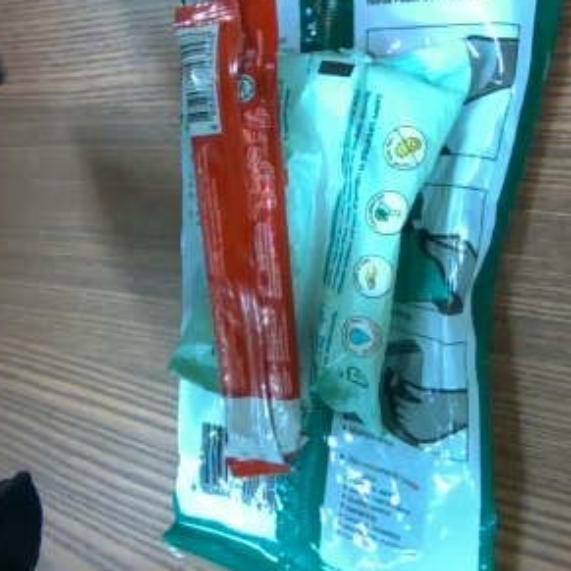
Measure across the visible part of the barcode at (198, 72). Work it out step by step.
Real size ≈ 3.1 cm
Opposite edges: (197, 29), (201, 134)
Size in the image = √((201 − 197)² + (134 − 29)²) = 105 px
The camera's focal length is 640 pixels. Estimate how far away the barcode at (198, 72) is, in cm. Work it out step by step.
Distance from the camera = focal length × real size ÷ size in the image = 640 × 3.1 ÷ 105 = 18.9 cm
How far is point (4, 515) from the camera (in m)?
0.085
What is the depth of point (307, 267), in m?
0.198
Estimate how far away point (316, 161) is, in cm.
19.1
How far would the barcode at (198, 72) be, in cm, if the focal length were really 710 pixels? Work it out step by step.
Distance from the camera = focal length × real size ÷ size in the image = 710 × 3.1 ÷ 105 = 21.0 cm
